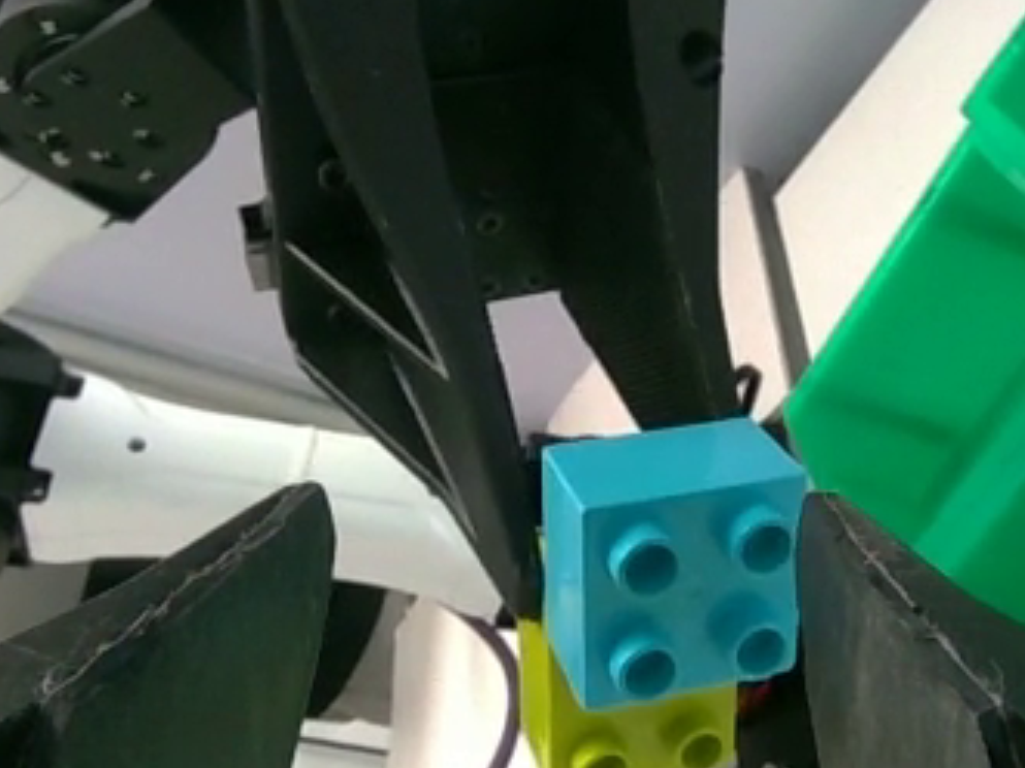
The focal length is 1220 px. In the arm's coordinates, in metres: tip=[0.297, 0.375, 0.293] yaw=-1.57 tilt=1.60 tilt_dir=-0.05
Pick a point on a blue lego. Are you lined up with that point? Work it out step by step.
Blue lego: pixel (670, 562)
Going straight down, the gripper lands at: (654, 541)
Gap right in the image ≈ -0.002 m
Gap up in the image ≈ -0.001 m
Image right, in the arm's axes = (cos(yaw), sin(yaw)) = (cos(-1.57), sin(-1.57)) = (0.001, -1.000)
Image up, in the arm's axes = (-sin(yaw), cos(yaw)) = (1.000, 0.001)
Move = gap right · image right + gap up · image up = -0.002 · (0.001, -1.000) + (-0.001) · (1.000, 0.001) = (-0.001, 0.002) m
Goal = tip + move = (0.297, 0.375) + (-0.001, 0.002) = (0.296, 0.377) m
Distance to move = √((-0.001)² + 0.002²) = 0.002 m
Lined up (within 0.02 m)? 0.002 < 0.02, so yes
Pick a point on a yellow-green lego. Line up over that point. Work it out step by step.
Yellow-green lego: pixel (642, 741)
Going straight down, the gripper lands at: (654, 541)
Gap right in the image ≈ -0.044 m
Gap up in the image ≈ -0.003 m
Image right, in the arm's axes = (cos(yaw), sin(yaw)) = (cos(-1.57), sin(-1.57)) = (0.001, -1.000)
Image up, in the arm's axes = (-sin(yaw), cos(yaw)) = (1.000, 0.001)
Move = gap right · image right + gap up · image up = -0.044 · (0.001, -1.000) + (-0.003) · (1.000, 0.001) = (-0.003, 0.044) m
Goal = tip + move = (0.297, 0.375) + (-0.003, 0.044) = (0.294, 0.419) m
Distance to move = √((-0.003)² + 0.044²) = 0.044 m
Lined up already (within 0.02 m)? 0.044 ≥ 0.02, so no
